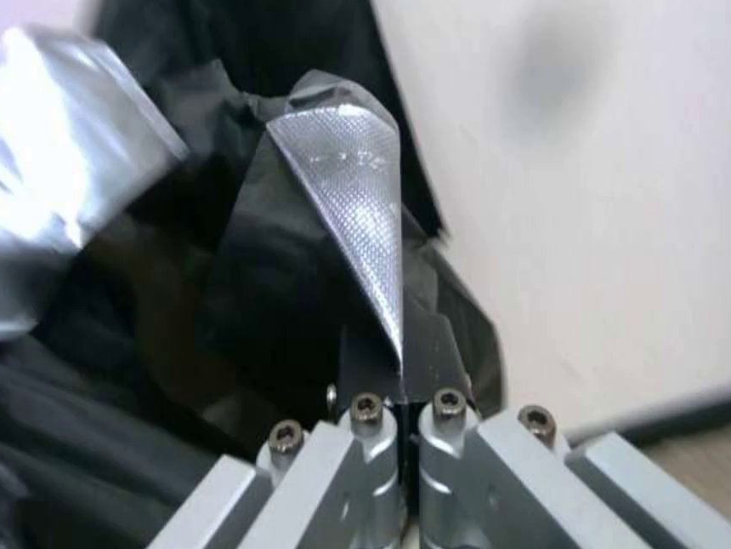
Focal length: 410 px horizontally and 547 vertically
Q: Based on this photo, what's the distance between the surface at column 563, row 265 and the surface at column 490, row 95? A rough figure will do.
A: 19 centimeters
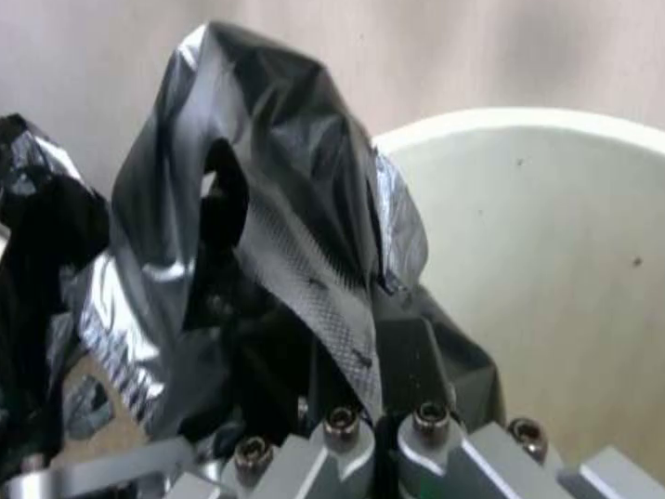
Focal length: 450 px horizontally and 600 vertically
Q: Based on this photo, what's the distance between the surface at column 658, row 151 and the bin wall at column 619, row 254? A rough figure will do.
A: 5 centimeters
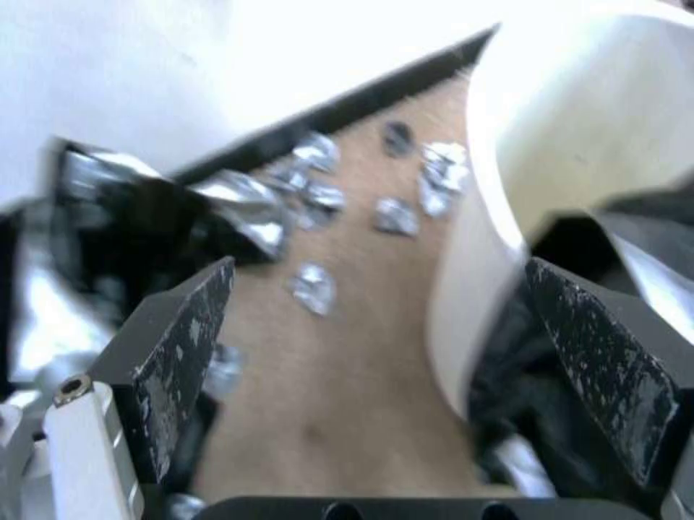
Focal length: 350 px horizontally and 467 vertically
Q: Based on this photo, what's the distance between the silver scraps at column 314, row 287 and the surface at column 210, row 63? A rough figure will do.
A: 24 centimeters
